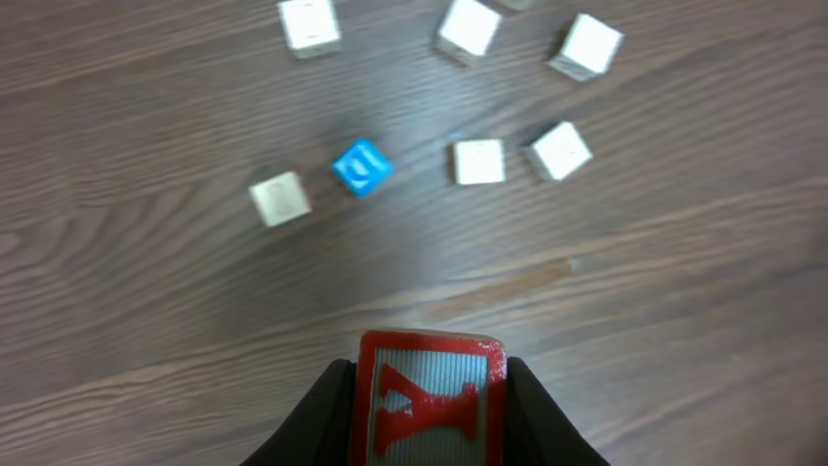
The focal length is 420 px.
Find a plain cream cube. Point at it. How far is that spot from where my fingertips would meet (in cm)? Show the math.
Where the fingertips would meet: at (411, 383), depth ~ 9.5 cm
Plain cream cube: at (280, 198), depth ~ 28.1 cm
Ahead = object depth - fingertip depth = 28.1 - 9.5 = 18.6 cm
Right of the fingertips ~ -9.0 cm
Down from the fingertips ~ -5.8 cm
Total distance = sqrt(ahead**2 + right**2 + down**2) = sqrt(18.6**2 + (-9.0)**2 + (-5.8)**2) = 21.5 cm
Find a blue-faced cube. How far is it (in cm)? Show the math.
Pixel: (360, 167)
Opposite edges: (344, 184), (381, 151)
Size in the image = sqrt((381 - 344)**2 + (184 - 151)**2) = 50 px
Real size ~ 3.3 cm
Distance = focal length * real size / size in the image = 420 * 3.3 / 50 = 27.7 cm
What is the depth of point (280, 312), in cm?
32.3
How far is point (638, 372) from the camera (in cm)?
35.7
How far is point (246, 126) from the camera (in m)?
0.300
